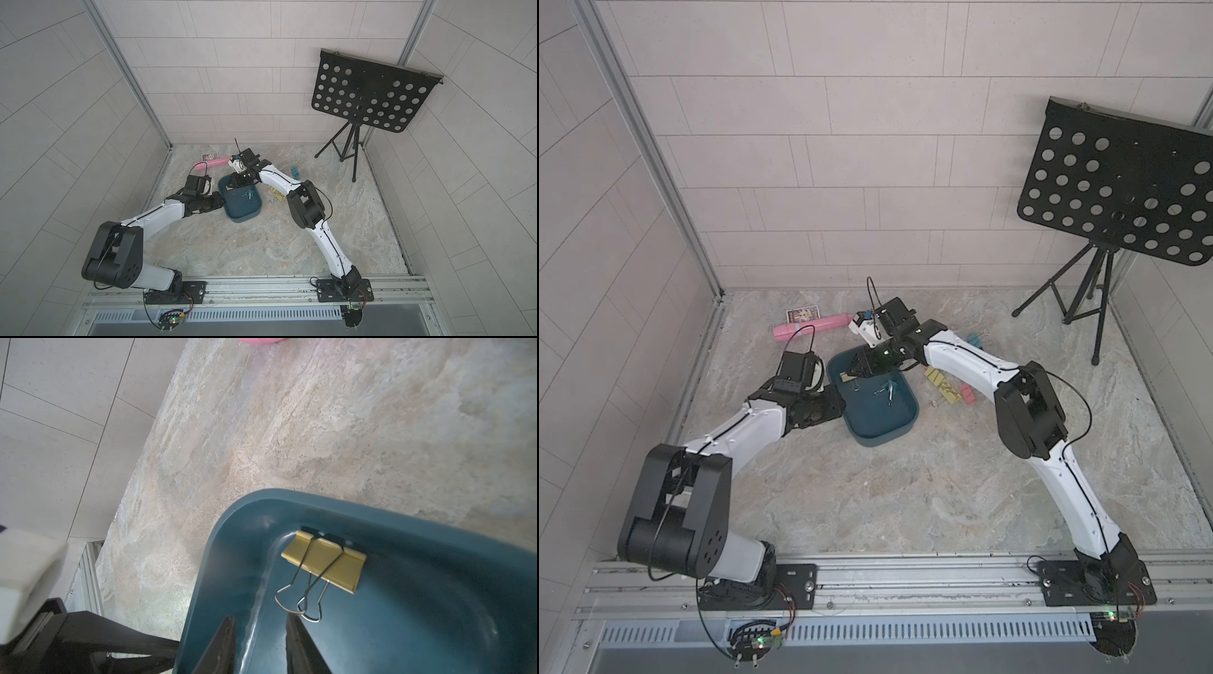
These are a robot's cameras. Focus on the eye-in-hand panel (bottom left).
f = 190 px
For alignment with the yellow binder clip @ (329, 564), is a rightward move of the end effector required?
Yes
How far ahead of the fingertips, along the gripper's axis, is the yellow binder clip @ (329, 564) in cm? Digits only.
3.6
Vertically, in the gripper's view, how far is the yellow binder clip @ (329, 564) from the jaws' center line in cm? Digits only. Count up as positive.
0.5
